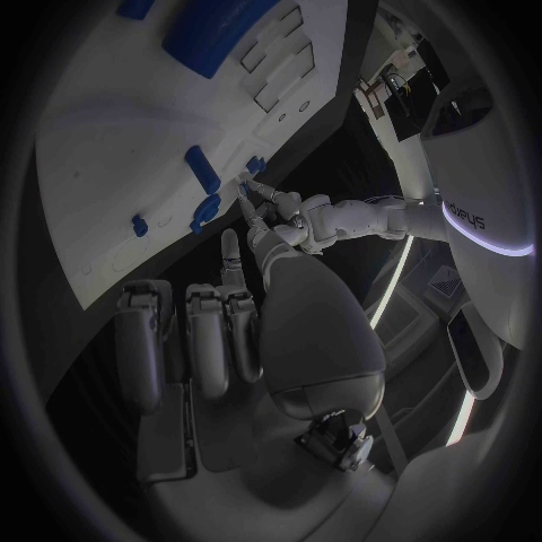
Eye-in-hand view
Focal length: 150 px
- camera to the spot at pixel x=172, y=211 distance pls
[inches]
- About 7.1 in.
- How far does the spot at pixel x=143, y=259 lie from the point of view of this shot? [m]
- 0.207 m or so.
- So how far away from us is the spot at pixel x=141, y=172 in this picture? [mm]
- Its depth is about 81 mm.
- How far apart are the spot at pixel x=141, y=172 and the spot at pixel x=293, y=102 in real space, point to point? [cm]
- Approximately 20.4 cm.
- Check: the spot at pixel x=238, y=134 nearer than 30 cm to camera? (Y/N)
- Y
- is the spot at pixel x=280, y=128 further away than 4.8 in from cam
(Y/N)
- Y
